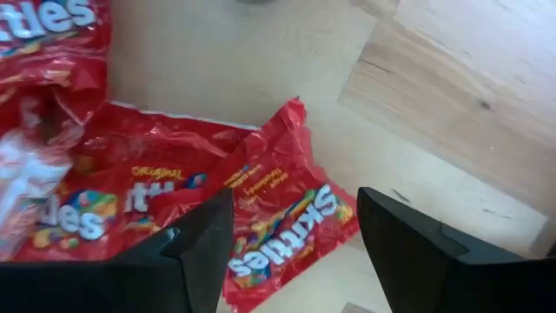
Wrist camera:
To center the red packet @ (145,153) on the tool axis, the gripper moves 64 millimeters left and 16 millimeters up.
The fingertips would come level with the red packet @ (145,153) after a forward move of 11 millimeters.
